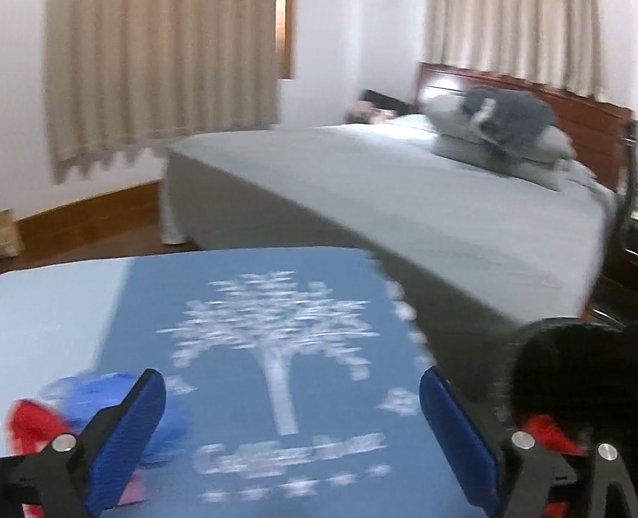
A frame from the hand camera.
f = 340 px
Find the bed. Give the pixel, then the depth in inches.
=> (404, 192), 35.4 inches
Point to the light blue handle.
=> This image doesn't seem to have a light blue handle in it.
Point to a pale blue table, then give the depth in inches.
=> (31, 320), 11.5 inches
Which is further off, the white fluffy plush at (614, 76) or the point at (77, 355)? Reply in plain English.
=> I can't spot any white fluffy plush.
